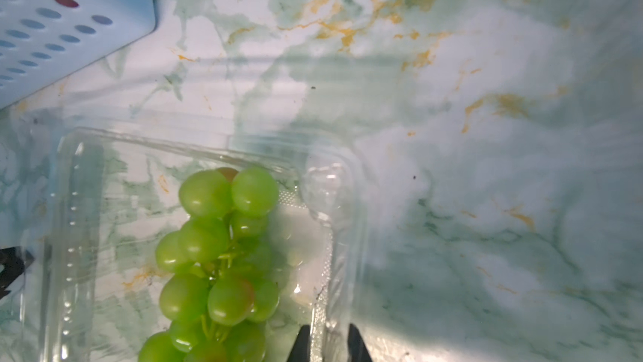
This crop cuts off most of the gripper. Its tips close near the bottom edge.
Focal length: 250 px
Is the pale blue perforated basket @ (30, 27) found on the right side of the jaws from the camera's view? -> no
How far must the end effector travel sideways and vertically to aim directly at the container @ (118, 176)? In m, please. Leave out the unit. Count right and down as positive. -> (-0.140, -0.023)
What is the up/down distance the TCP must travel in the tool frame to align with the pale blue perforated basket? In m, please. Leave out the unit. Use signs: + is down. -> -0.103
